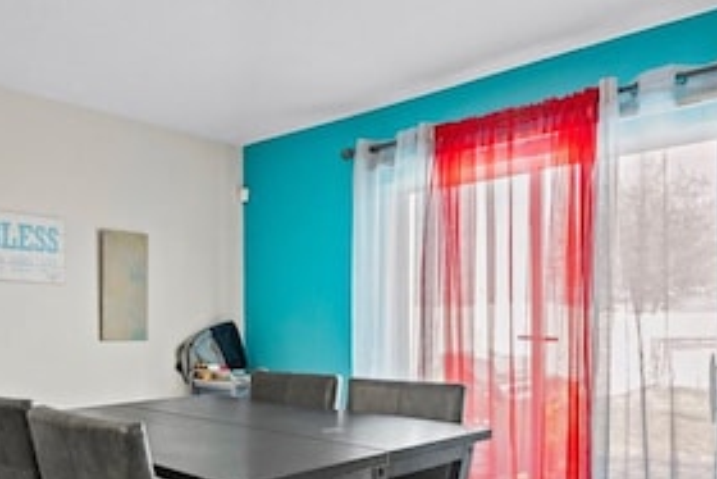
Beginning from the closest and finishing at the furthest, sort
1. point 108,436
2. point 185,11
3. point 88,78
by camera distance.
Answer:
point 108,436 < point 185,11 < point 88,78

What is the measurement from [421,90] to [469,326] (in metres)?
1.22

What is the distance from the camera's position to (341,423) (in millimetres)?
2079

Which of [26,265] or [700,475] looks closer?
[700,475]

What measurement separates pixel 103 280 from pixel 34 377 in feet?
2.15

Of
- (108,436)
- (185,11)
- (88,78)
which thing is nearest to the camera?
(108,436)

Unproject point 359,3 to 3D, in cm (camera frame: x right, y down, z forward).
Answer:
(-3, -85, 278)

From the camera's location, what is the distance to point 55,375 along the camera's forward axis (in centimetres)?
335

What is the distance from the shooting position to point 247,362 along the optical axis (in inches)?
173

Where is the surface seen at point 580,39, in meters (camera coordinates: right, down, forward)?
(0.87, -0.79, 3.26)

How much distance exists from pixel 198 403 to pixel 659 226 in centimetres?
189

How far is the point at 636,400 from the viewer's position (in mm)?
2893

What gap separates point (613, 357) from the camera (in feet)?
9.75

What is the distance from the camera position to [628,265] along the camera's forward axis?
3013mm

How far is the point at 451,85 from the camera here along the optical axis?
12.2 ft

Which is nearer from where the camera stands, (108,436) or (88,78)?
(108,436)

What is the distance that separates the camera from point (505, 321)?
3315 mm

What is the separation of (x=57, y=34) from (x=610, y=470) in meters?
2.83

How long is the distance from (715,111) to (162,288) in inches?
108

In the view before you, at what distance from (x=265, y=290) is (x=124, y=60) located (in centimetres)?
174

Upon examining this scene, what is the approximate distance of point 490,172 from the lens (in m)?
3.45

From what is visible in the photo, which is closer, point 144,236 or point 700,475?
point 700,475

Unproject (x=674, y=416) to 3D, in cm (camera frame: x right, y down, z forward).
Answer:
(116, 69, 283)
